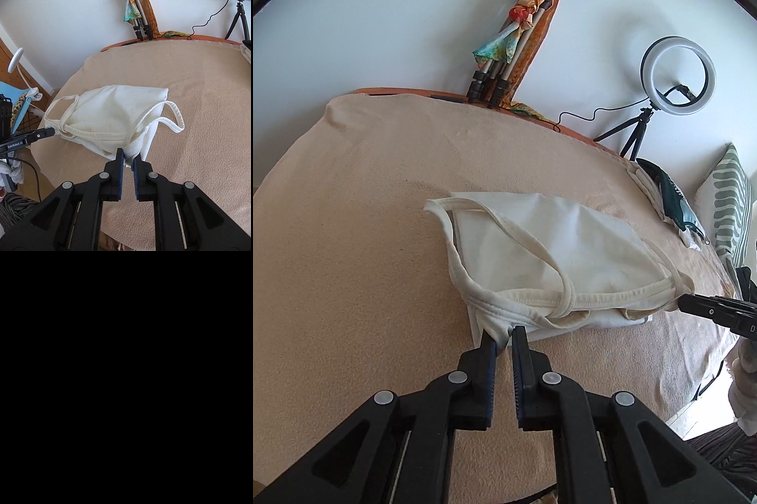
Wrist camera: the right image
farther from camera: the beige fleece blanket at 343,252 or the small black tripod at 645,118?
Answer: the small black tripod
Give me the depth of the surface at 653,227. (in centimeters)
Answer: 40.2 cm
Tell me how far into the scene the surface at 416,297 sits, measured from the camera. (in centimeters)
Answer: 15.8 cm
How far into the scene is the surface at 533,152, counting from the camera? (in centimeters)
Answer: 36.2 cm
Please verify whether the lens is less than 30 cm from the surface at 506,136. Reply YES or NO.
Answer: NO
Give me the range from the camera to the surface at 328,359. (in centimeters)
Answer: 10.8 cm
